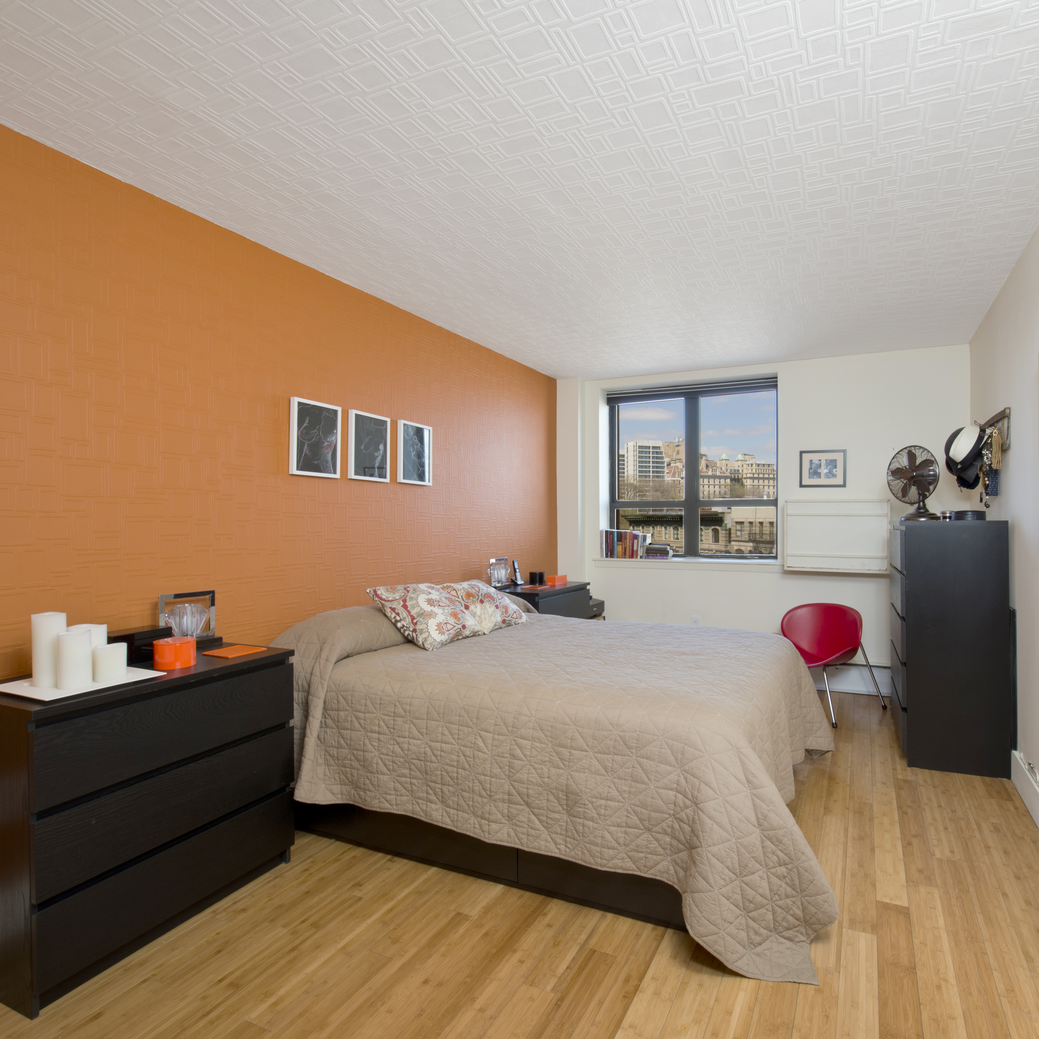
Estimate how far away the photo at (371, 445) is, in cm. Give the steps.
Edge pixels: (369, 413), (368, 480)
Real span ≈ 36.2 cm
Apparent span = sqrt((369 - 368)^2 + (480 - 413)^2) = 67 px
Focal length ≈ 610 px
Distance = focal length * real span / apparent span = 610 * 36.2 / 67 = 329.6 cm
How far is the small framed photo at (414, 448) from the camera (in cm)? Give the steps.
Edge pixels: (413, 422), (413, 484)
Real span ≈ 35.7 cm
Apparent span = 484 - 422 = 62 px
Distance = focal length * real span / apparent span = 610 * 35.7 / 62 = 351.2 cm
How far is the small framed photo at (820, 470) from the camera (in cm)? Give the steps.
Edge pixels: (799, 468), (845, 468)
Real span ≈ 34.3 cm
Apparent span = 845 - 799 = 46 px
Distance = focal length * real span / apparent span = 610 * 34.3 / 46 = 454.8 cm
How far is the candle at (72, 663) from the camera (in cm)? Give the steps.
Edge pixels: (77, 627), (76, 692)
Real span ≈ 18.4 cm
Apparent span = sqrt((77 - 76)^2 + (692 - 627)^2) = 65 px
Distance = focal length * real span / apparent span = 610 * 18.4 / 65 = 172.7 cm
